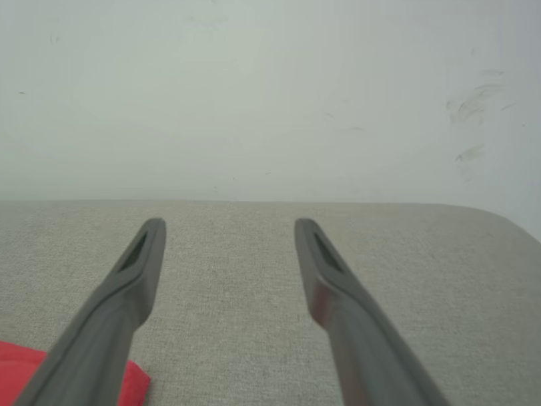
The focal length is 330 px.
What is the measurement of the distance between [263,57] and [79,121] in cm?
39.1

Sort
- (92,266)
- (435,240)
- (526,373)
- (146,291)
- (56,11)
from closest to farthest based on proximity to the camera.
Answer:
(146,291) → (526,373) → (92,266) → (435,240) → (56,11)

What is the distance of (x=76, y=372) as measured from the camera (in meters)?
0.055

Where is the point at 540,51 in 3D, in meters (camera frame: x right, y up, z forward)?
(0.433, 0.244, 0.567)

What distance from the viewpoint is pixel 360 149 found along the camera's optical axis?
25.55 inches

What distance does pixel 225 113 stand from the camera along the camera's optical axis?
0.620 m

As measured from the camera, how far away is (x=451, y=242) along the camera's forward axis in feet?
1.409

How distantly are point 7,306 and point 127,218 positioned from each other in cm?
19.4

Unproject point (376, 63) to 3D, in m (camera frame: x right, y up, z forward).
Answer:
(0.178, 0.236, 0.581)

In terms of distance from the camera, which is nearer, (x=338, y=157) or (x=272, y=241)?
(x=272, y=241)

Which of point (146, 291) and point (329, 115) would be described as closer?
point (146, 291)

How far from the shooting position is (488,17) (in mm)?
548

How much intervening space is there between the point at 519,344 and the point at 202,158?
550mm

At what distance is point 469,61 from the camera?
1.890ft

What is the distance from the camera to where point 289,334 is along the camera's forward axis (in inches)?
11.49

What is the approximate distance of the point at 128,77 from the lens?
0.588 m

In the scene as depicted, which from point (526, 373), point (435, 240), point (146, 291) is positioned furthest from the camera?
point (435, 240)

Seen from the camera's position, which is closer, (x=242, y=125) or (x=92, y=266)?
(x=92, y=266)

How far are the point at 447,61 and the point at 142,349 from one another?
622 mm

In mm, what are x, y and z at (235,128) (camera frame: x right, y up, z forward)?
(-68, 145, 634)

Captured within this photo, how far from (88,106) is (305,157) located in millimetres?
444

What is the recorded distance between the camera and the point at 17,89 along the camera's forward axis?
23.49 inches

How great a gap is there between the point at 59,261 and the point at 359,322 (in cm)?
40.7
